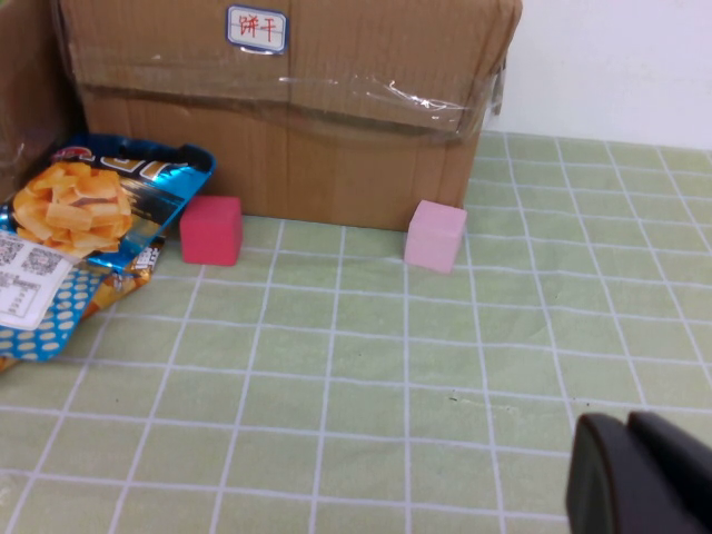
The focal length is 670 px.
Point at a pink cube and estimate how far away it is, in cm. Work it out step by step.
Location: (434, 235)
Opposite edges: (426, 268), (442, 205)
Size in pixels = sqrt((442 - 426)**2 + (268 - 205)**2) = 65 px
True size ~ 5.2 cm
Distance = focal length * true size / size in pixels = 670 * 5.2 / 65 = 53.6 cm
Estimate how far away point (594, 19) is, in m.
0.638
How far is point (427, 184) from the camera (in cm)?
53.5
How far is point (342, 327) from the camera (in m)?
0.471
